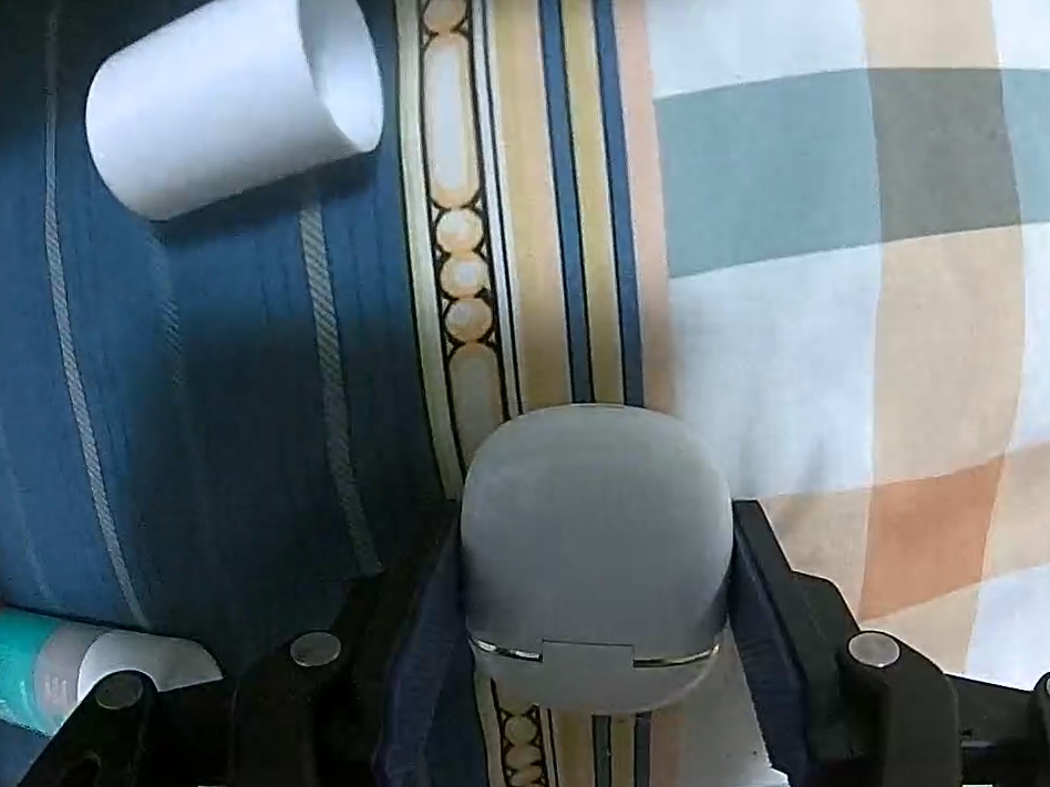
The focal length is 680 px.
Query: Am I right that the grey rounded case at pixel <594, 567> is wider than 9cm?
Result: no
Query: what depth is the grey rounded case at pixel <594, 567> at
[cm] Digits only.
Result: 10.2
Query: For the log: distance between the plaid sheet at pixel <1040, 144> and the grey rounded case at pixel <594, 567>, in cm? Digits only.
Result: 11.1
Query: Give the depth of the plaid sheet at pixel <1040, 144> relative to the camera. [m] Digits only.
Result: 0.105
